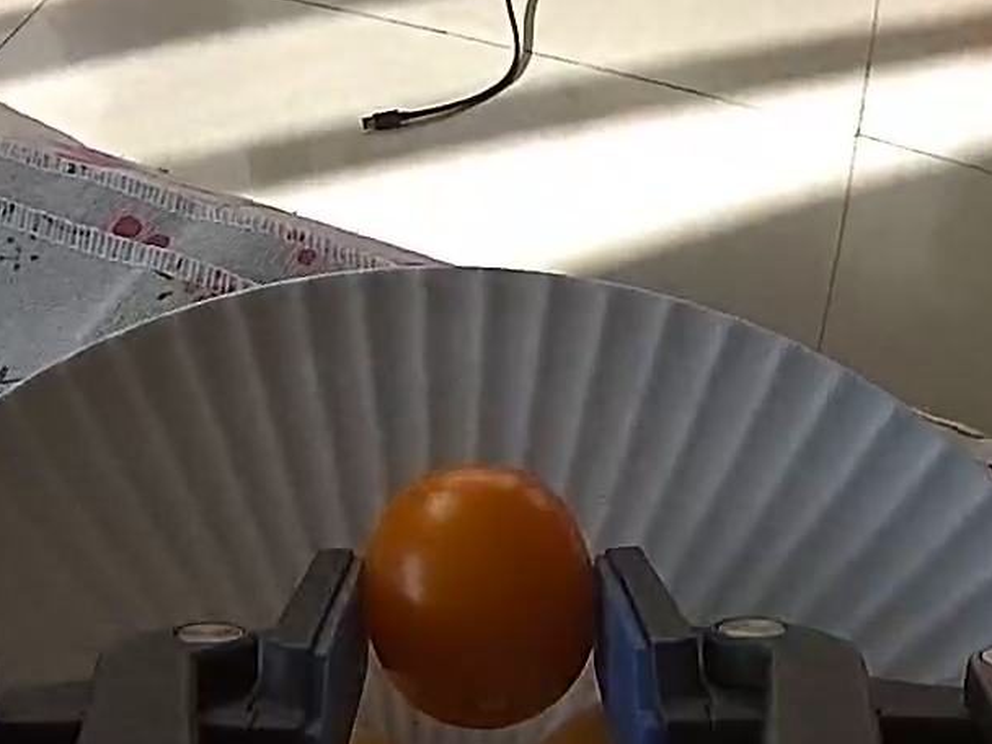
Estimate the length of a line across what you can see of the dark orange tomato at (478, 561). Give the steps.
Real size ≈ 3.0 cm
Edges: (478, 467), (478, 728)
Size in the image = 728 − 467 = 261 px
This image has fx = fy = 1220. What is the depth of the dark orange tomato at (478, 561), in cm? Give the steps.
Depth = focal length × real size / size in the image = 1220 × 3.0 / 261 = 14.0 cm
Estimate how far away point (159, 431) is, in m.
0.186
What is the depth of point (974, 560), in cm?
17.1
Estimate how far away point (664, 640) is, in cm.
10.6
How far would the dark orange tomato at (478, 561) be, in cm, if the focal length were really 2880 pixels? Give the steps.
Depth = focal length × real size / size in the image = 2880 × 3.0 / 261 = 33.1 cm
